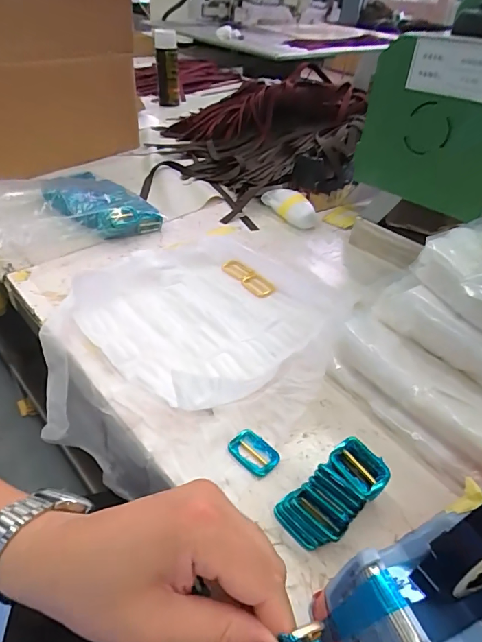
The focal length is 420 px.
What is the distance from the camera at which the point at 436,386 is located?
382 mm

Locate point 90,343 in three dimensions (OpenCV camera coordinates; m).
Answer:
(-0.168, 0.025, 0.469)

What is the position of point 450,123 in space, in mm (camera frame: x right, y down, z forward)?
(199, -187, 397)

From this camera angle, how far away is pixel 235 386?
1.352 feet

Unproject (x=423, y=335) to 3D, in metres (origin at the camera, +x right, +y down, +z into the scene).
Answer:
(0.179, 0.014, 0.411)

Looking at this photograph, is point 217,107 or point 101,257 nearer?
point 101,257

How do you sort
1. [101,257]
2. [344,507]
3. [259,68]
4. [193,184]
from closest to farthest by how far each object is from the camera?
1. [344,507]
2. [101,257]
3. [193,184]
4. [259,68]

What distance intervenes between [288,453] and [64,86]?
0.872 meters

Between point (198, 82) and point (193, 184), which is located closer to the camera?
point (193, 184)

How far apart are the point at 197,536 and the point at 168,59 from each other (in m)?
1.359

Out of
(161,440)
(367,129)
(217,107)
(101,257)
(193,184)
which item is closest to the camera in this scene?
(161,440)

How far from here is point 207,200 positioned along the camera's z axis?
2.613 feet

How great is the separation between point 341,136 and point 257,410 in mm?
605

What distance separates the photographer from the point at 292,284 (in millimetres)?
573

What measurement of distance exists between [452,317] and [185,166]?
710 millimetres

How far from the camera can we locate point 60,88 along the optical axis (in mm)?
877

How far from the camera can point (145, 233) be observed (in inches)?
26.91

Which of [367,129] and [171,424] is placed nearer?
[171,424]

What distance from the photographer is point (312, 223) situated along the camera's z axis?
0.726 meters

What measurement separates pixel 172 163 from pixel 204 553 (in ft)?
2.728

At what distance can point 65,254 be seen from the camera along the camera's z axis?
2.066 ft

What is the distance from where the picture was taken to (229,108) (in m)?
1.058

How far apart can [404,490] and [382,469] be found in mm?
52
